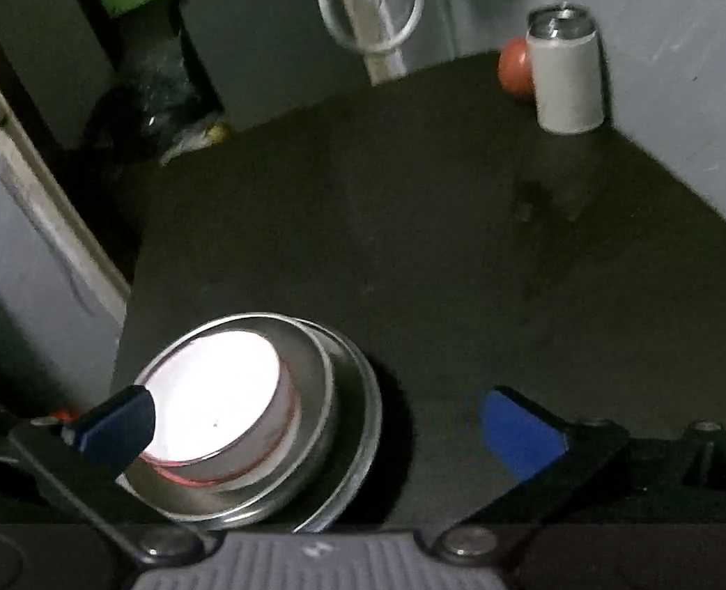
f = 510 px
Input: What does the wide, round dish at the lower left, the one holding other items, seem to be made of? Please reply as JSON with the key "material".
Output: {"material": "metal"}
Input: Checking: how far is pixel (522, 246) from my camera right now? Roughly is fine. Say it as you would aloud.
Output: Thirty-six centimetres.
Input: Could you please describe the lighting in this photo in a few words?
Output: Dim, with dark shadowy areas
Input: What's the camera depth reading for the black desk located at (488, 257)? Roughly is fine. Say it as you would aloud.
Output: Thirty-six centimetres.
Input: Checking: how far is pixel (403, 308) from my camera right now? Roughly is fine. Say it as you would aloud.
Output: Thirty-five centimetres.
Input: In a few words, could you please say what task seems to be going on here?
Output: Possibly picking up or stacking dishes
